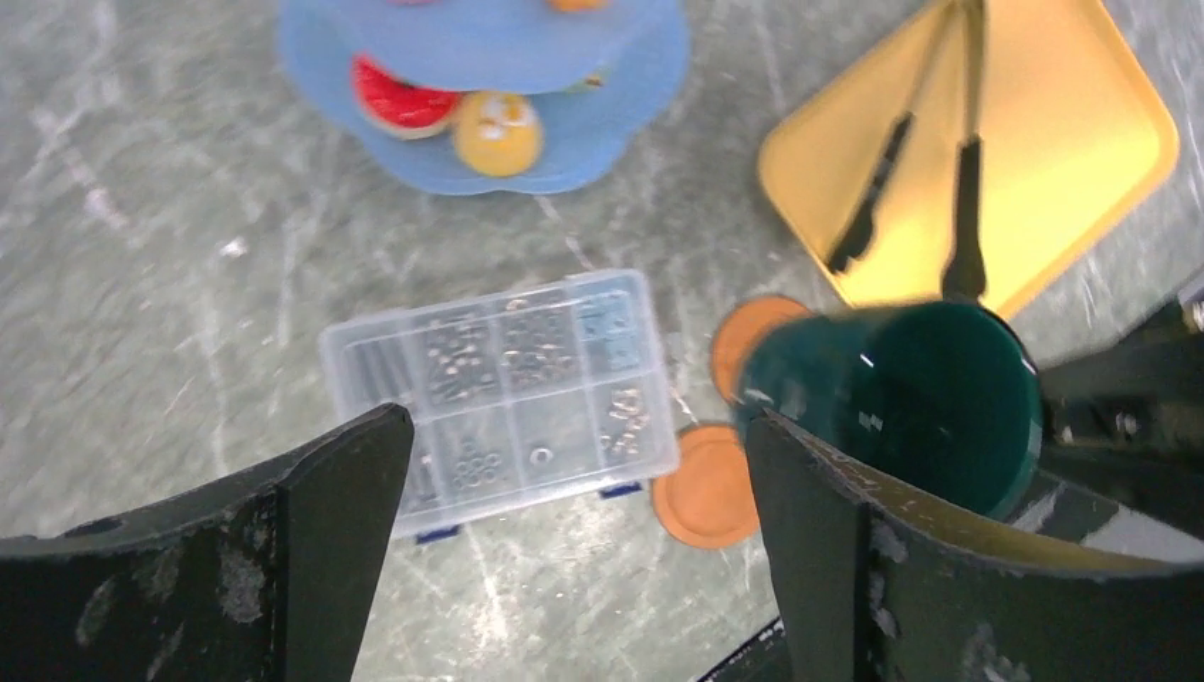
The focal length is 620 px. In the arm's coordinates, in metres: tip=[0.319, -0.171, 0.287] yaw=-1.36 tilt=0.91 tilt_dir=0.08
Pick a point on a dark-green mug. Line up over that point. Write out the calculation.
Dark-green mug: at (905, 380)
Spot straight below the gripper: (530, 376)
Error right in the image ≈ 0.153 m
Error up in the image ≈ 0.005 m
Image right, in the arm's axes = (cos(yaw), sin(yaw)) = (cos(-1.36), sin(-1.36)) = (0.209, -0.978)
Image up, in the arm's axes = (-sin(yaw), cos(yaw)) = (0.978, 0.209)
Move = error right × image right + error up × image up = 0.153 × (0.209, -0.978) + 0.005 × (0.978, 0.209) = (0.037, -0.149) m
New position = tip + move = (0.319, -0.171) + (0.037, -0.149) = (0.356, -0.320) m
Length of the move = √(0.037² + (-0.149)²) = 0.154 m
Lined up before moving (within 0.02 m)? 0.154 ≥ 0.02, so no
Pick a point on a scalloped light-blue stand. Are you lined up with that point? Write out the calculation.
Scalloped light-blue stand: at (591, 120)
Spot straight below the gripper: (530, 376)
Error right in the image ≈ 0.040 m
Error up in the image ≈ 0.172 m
Image right, in the arm's axes = (cos(yaw), sin(yaw)) = (cos(-1.36), sin(-1.36)) = (0.209, -0.978)
Image up, in the arm's axes = (-sin(yaw), cos(yaw)) = (0.978, 0.209)
Move = error right × image right + error up × image up = 0.040 × (0.209, -0.978) + 0.172 × (0.978, 0.209) = (0.177, -0.003) m
New position = tip + move = (0.319, -0.171) + (0.177, -0.003) = (0.496, -0.174) m
Length of the move = √(0.177² + (-0.003)²) = 0.177 m
Lined up (within 0.02 m)? 0.177 ≥ 0.02, so no
